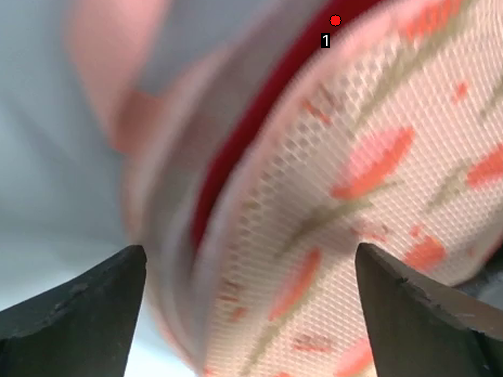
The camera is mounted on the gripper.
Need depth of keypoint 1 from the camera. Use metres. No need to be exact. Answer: Its depth is about 0.12m.
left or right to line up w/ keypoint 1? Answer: It's right for keypoint 1.
